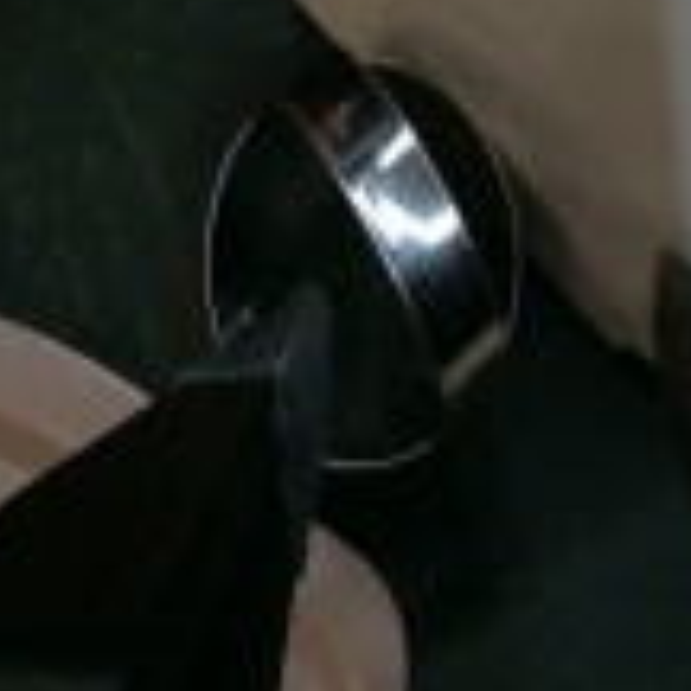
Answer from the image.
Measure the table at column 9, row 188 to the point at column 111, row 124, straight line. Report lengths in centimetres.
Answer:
2.4cm
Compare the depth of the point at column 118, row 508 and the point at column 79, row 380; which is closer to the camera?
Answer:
the point at column 118, row 508
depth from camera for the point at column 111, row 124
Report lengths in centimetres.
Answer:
22.7cm
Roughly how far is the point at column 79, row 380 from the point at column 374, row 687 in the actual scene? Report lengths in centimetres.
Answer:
7.4cm
